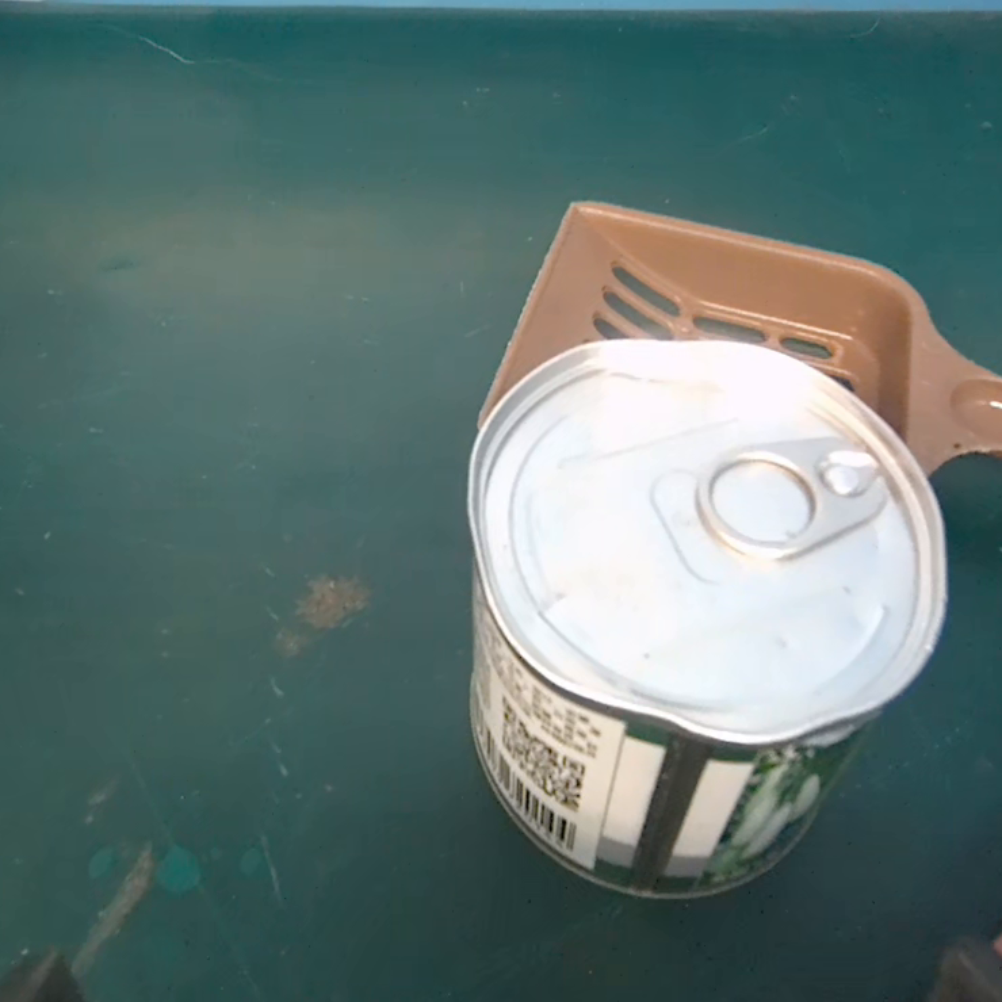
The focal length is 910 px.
Q1. How wide does the can located at (707, 527) measure?
A1. 72mm.

Q2. What's the depth of the can located at (707, 527) in this frame?
A2. 152mm.

